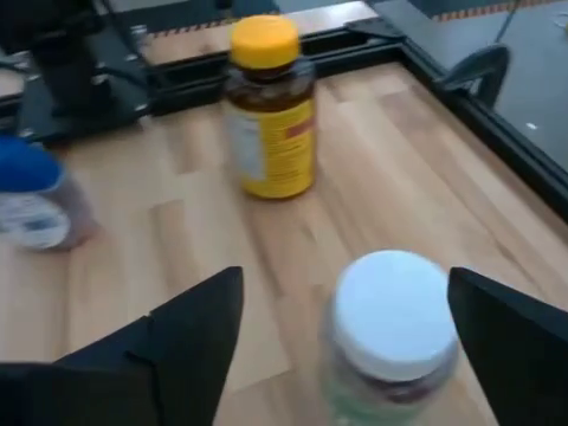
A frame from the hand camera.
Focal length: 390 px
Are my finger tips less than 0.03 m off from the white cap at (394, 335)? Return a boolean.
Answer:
False
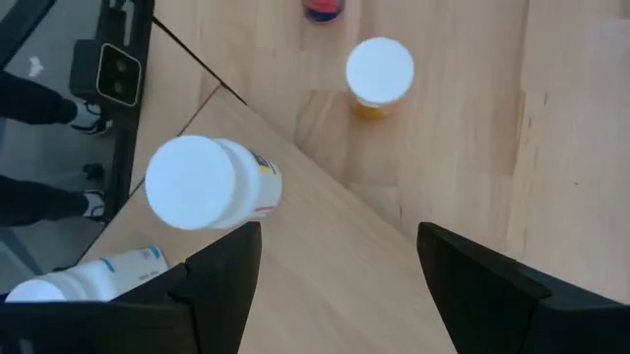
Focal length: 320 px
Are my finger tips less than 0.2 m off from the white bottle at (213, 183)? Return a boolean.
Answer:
True
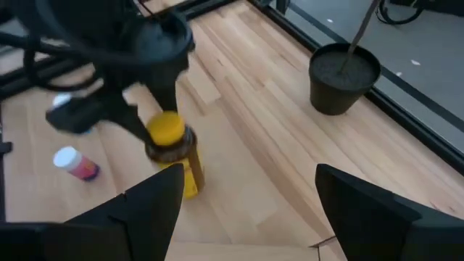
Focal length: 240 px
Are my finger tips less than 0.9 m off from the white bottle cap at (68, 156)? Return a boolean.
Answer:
True
